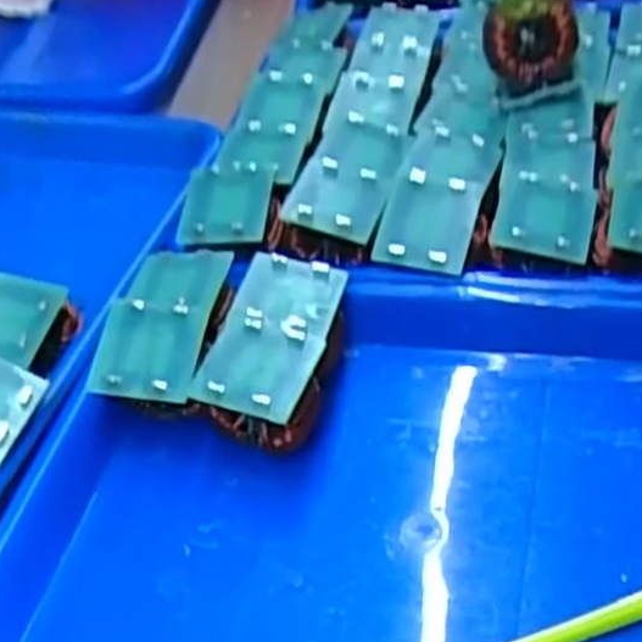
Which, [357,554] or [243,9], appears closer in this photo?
[357,554]

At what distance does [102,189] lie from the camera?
24.73 inches

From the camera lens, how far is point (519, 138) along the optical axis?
1.713 ft

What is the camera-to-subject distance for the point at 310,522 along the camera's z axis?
39.9cm

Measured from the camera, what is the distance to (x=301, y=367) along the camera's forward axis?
0.407 meters

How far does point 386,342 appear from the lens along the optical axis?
467 millimetres

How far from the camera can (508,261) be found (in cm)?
46.2

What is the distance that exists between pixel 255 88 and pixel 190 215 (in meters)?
0.128

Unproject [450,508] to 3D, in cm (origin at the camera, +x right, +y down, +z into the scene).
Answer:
(5.4, 7.8, 39.0)

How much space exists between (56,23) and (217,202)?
45.4 centimetres

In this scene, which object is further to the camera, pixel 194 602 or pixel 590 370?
pixel 590 370

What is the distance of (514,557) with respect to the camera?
36.8 cm

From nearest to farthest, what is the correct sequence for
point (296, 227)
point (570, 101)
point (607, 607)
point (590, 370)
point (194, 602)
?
point (607, 607) < point (194, 602) < point (590, 370) < point (296, 227) < point (570, 101)

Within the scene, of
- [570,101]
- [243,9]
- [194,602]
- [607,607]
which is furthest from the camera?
[243,9]

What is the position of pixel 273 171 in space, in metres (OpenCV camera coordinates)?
(-0.024, -0.076, 0.521)

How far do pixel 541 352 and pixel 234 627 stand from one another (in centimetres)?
19.3

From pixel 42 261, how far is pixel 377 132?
237 mm

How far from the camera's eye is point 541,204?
0.466 meters

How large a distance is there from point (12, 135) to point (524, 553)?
1.508ft

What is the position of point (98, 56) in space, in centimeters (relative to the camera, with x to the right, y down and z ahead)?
(-19.2, -22.5, 89.3)

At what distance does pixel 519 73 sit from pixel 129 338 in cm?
26.5

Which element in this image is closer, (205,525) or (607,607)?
(607,607)

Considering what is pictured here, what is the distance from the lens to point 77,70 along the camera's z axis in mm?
901
